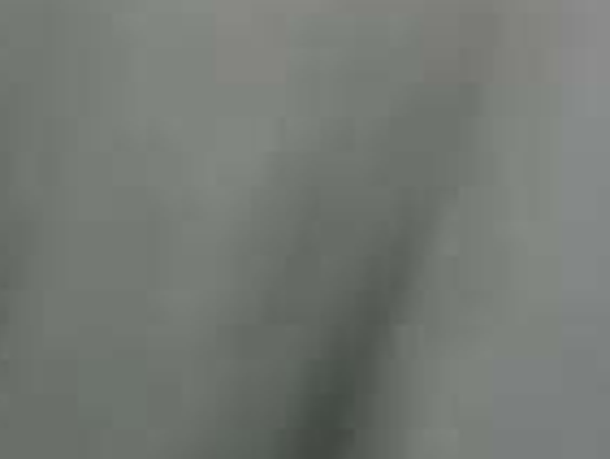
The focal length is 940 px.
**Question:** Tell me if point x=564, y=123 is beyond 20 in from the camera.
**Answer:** No

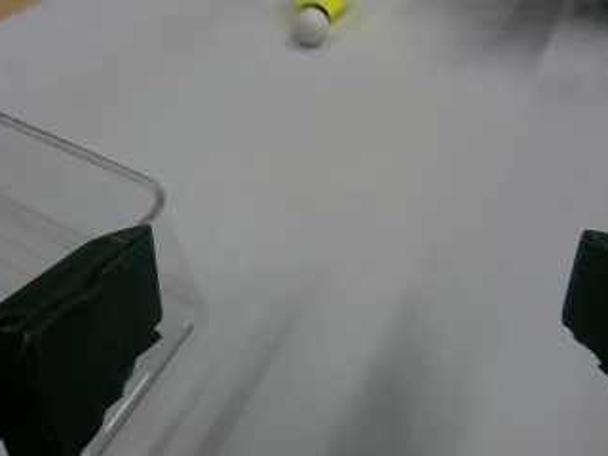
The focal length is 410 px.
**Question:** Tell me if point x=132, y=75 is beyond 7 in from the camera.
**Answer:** Yes

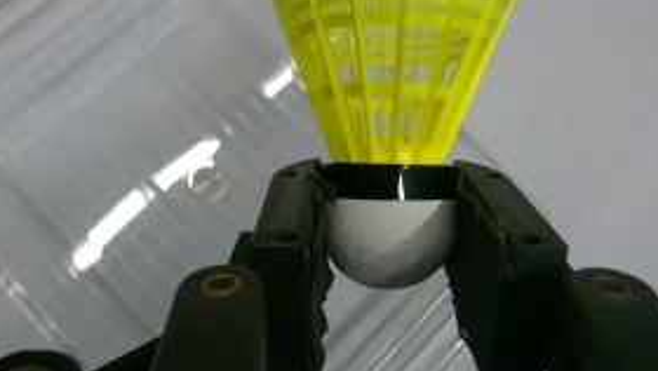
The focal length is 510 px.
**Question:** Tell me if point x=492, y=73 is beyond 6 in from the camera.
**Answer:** Yes

